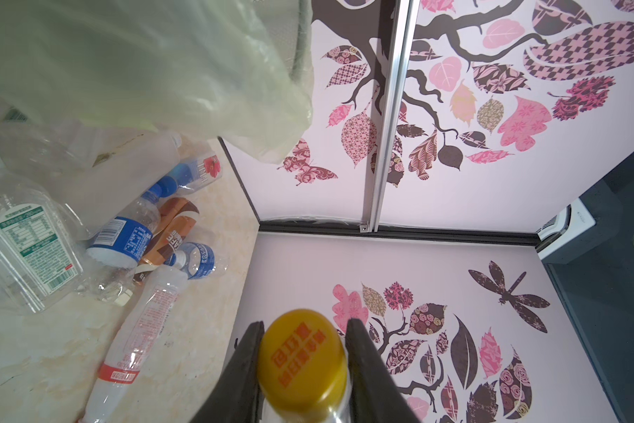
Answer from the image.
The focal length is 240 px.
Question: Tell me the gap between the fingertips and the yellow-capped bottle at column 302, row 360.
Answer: around 2.4 cm

